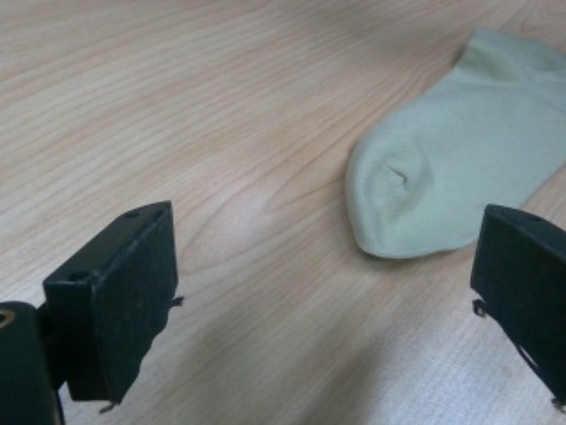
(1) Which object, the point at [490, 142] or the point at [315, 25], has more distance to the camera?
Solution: the point at [315, 25]
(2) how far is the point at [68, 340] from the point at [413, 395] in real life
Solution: 9.6 centimeters
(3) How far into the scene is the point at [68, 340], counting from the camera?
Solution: 6.4 centimeters
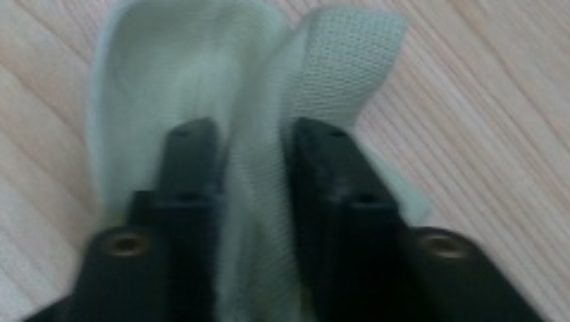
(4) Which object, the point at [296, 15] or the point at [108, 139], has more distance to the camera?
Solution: the point at [296, 15]
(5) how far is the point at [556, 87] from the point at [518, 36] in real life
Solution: 1.7 centimeters
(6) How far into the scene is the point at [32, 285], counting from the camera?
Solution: 9.7 centimeters
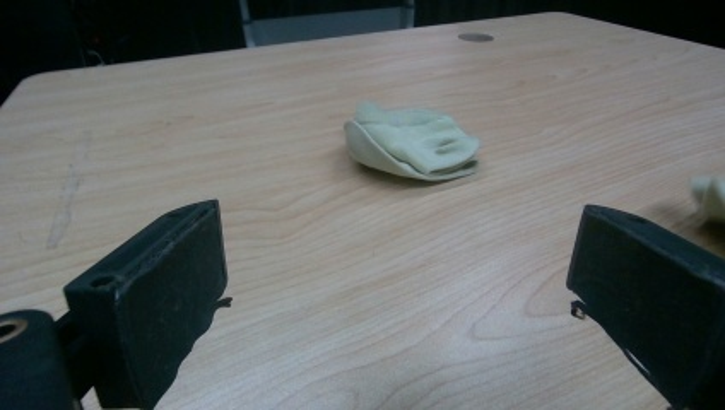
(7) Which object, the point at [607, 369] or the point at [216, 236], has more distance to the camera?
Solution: the point at [607, 369]
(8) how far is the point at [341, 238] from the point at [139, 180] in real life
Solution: 15.1 centimeters
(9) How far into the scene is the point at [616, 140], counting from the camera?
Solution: 28.7 centimeters
